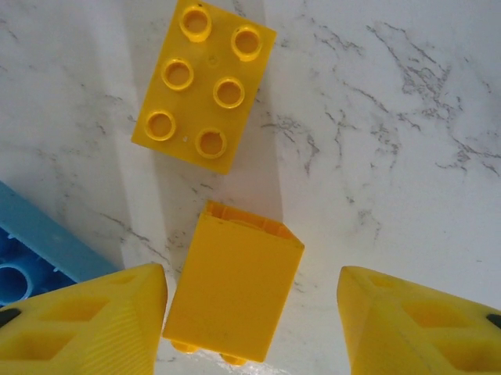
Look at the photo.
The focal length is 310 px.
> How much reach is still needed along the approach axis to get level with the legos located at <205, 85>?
About 26mm along the axis.
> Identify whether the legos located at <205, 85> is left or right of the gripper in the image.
I'd say left.
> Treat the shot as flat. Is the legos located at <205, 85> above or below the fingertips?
The legos located at <205, 85> appears above the fingertips in the shot.
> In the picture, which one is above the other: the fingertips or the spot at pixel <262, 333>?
The fingertips appear above the spot at pixel <262, 333> in the picture.
